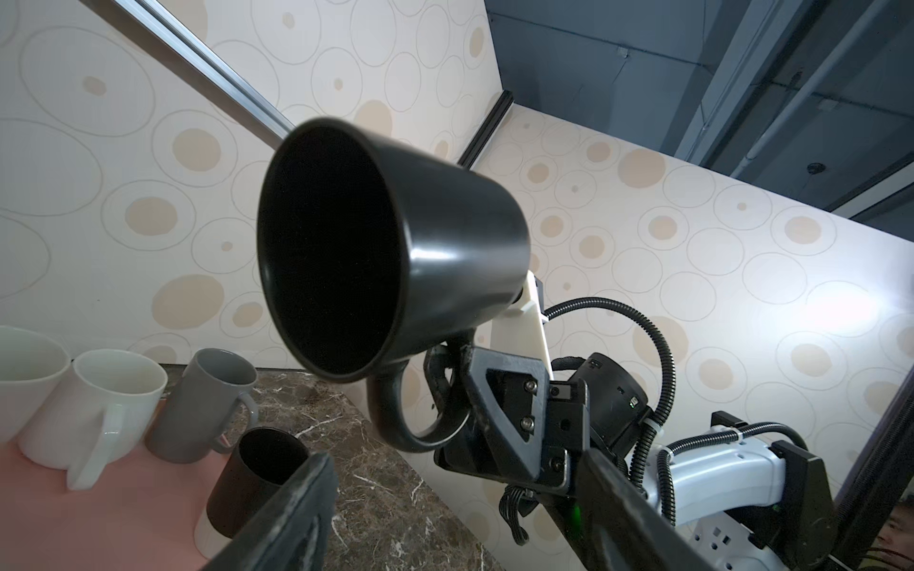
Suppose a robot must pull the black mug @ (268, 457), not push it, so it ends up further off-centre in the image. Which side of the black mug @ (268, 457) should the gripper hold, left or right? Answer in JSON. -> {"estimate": "left"}
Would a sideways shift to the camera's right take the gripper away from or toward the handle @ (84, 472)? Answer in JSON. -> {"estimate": "away from"}
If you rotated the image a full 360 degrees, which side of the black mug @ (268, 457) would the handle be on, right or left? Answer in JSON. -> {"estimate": "left"}
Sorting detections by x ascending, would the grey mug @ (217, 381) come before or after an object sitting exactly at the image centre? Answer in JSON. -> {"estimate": "before"}
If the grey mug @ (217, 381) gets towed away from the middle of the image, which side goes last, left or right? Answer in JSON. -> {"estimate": "right"}
